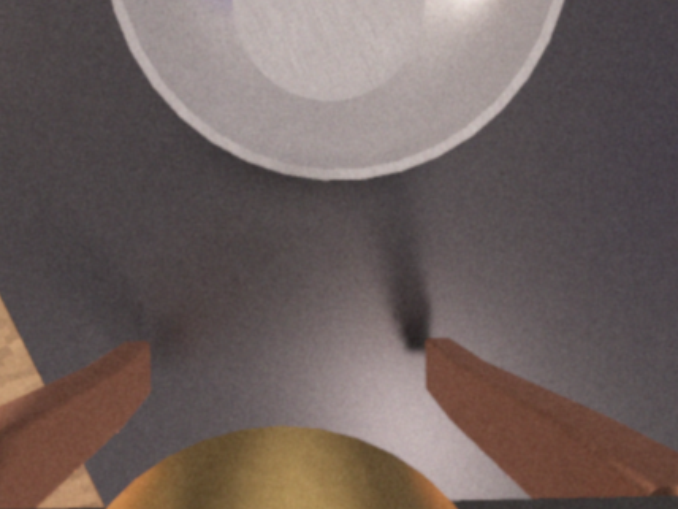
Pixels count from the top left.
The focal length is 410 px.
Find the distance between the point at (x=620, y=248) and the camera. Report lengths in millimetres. The depth is 174 mm.
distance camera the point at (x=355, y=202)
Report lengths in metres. The point at (x=355, y=202) sits about 0.160 m away.
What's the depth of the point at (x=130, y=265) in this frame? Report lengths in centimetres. It's roughly 15.4 cm from the lens.
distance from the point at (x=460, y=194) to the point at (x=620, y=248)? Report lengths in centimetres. About 6.8 cm apart.
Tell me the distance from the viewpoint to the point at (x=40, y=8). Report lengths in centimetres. 13.7 cm or so.
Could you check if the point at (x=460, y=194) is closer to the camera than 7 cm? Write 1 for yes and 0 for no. 0
